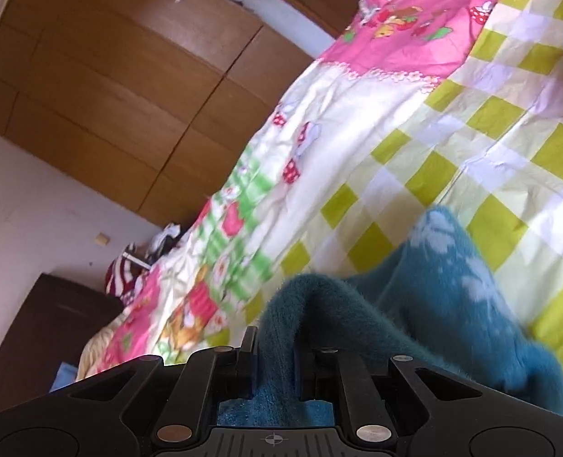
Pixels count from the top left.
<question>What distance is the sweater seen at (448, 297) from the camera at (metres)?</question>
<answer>0.202 metres</answer>
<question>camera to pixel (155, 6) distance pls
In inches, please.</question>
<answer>65.0 inches</answer>
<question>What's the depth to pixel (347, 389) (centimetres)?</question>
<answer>7.1 centimetres</answer>
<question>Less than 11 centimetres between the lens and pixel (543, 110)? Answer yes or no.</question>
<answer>no</answer>
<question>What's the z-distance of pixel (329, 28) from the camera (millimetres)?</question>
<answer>2277 millimetres</answer>
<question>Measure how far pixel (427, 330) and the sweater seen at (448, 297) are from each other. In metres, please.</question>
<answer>0.026 metres</answer>
